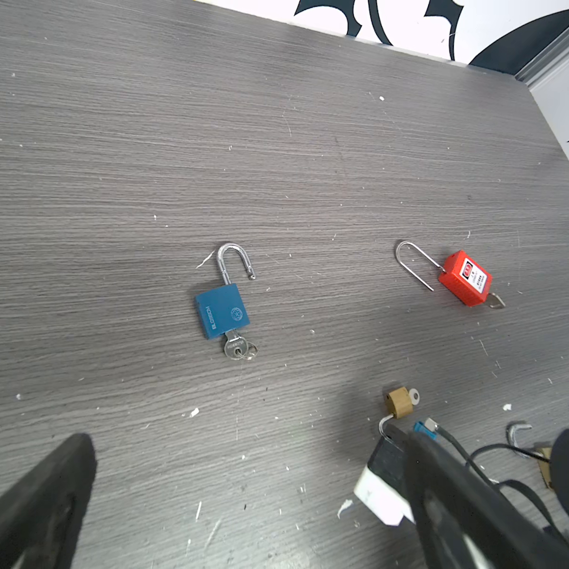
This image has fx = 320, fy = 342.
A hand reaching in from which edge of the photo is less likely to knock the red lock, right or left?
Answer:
Left
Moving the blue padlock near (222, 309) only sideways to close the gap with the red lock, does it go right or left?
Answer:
Right
